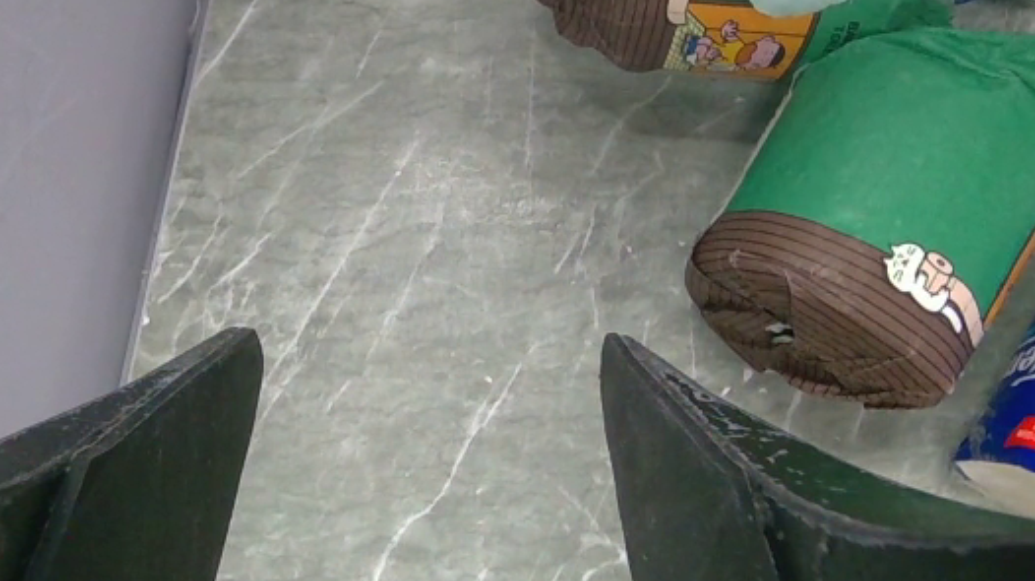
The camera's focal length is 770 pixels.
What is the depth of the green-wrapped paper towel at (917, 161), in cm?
30.4
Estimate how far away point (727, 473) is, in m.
0.087
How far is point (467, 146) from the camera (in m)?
0.407
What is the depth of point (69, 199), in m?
0.365
